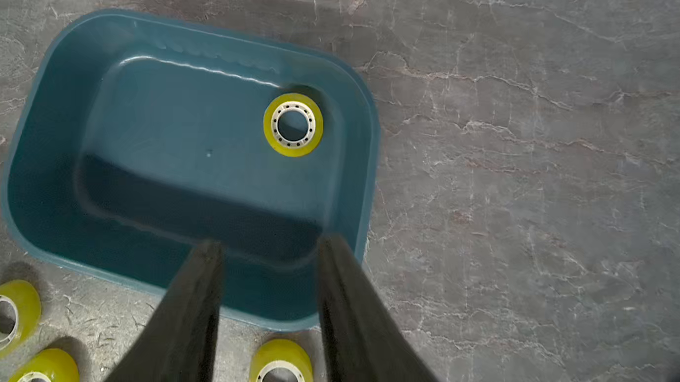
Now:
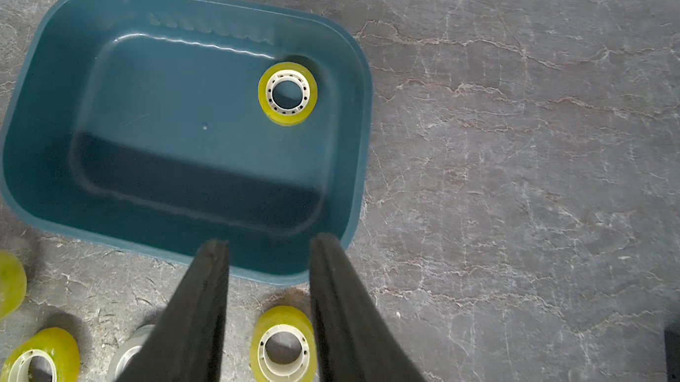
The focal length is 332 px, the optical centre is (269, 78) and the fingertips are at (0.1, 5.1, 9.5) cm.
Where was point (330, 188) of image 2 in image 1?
[333, 222]
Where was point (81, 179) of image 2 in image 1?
[85, 202]
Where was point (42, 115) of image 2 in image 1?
[48, 136]
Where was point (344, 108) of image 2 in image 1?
[350, 143]
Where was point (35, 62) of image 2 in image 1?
[43, 85]
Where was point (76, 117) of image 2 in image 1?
[81, 138]
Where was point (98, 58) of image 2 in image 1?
[105, 79]
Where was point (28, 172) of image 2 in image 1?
[32, 195]
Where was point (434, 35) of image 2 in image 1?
[443, 69]
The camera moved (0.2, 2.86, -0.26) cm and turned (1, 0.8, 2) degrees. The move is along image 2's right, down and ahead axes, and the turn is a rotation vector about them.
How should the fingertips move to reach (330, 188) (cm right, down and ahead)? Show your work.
In image 1: (333, 222)
Lens distortion: small
With the camera's turn undone = (333, 222) rotated by (-1, -0.8, -2) degrees = (334, 226)
Shift in y = 226 - 188 = 38 px
Pixels from centre = 226 - 78 = 148 px
Depth = (focal length × move down - pixels from centre × move ahead) / shift = (332 × 2.86 - 148 × (-0.26)) / 38 = (949.52 - (-38.48)) / 38 = 988 / 38 = 26.0 cm
Right of the camera ≈ 4.8 cm
Down from the camera ≈ 8.0 cm
From the fingertips = (right, down, depth) - fingertips = (4.8, 8.0, 26.0) - (0.1, 5.1, 9.5) = (4.7, 2.9, 16.5) cm
Is that point where the fingertips would close? no
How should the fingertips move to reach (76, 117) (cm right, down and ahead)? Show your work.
In image 1: (81, 138)
Lens distortion: small
With the camera's turn undone = (81, 138) rotated by (-1, -0.8, -2) degrees = (76, 151)
Shift in y = 151 - 117 = 34 px
Pixels from centre = 151 - 78 = 73 px
Depth = (focal length × move down - pixels from centre × move ahead) / shift = (332 × 2.86 - 73 × (-0.26)) / 34 = (949.52 - (-18.98)) / 34 = 968.5 / 34 = 28.5 cm
Right of the camera ≈ -16.5 cm
Down from the camera ≈ 3.1 cm
From the fingertips = (right, down, depth) - fingertips = (-16.5, 3.1, 28.5) - (0.1, 5.1, 9.5) = (-16.6, -2.0, 19.0) cm
Is that point where the fingertips would close? no
